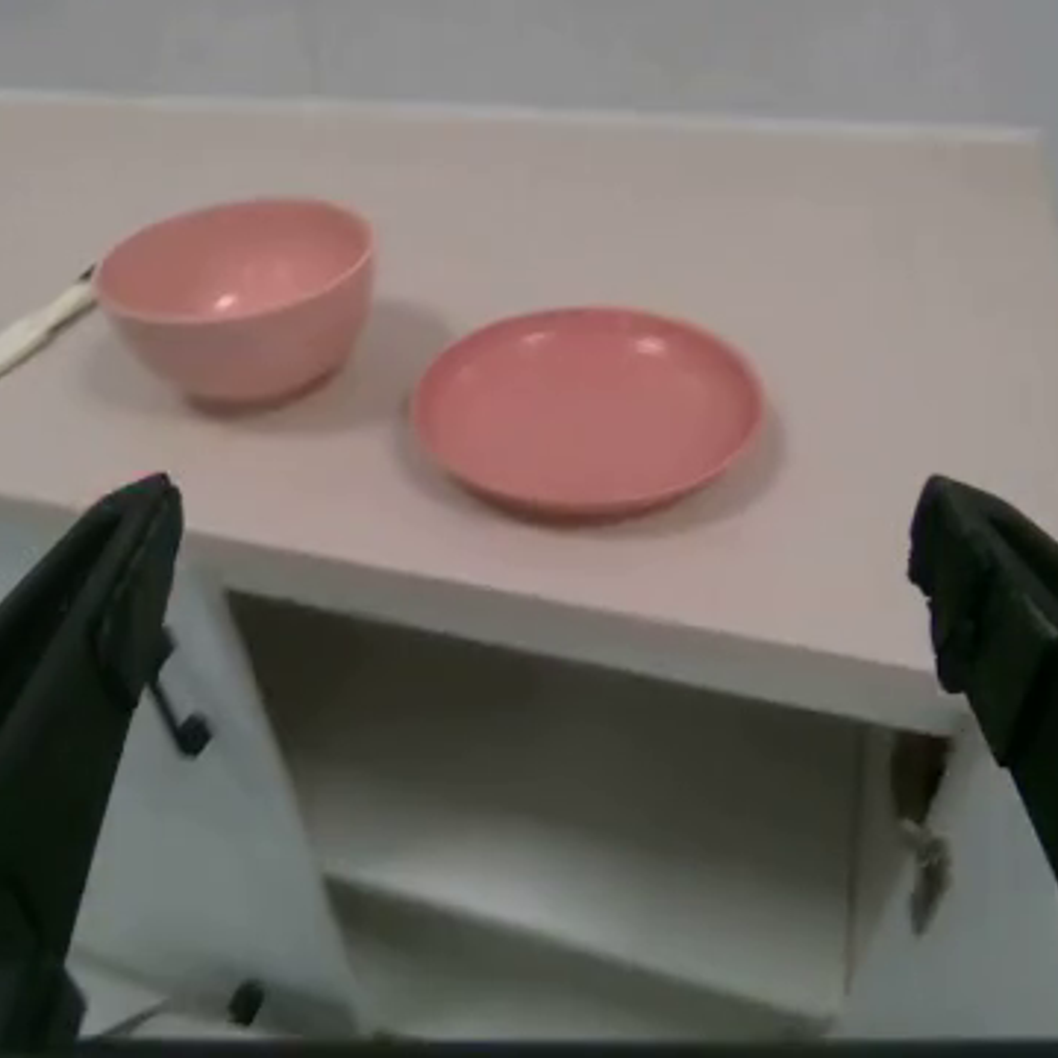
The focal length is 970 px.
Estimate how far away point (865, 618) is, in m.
0.380
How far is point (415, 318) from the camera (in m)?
0.578
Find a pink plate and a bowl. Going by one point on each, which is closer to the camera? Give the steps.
Pink plate: pixel (586, 407), depth ~ 49.9 cm
Bowl: pixel (239, 274), depth ~ 56.0 cm
Depths: 49.9 < 56.0
Closer: pink plate
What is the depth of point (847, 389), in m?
0.495
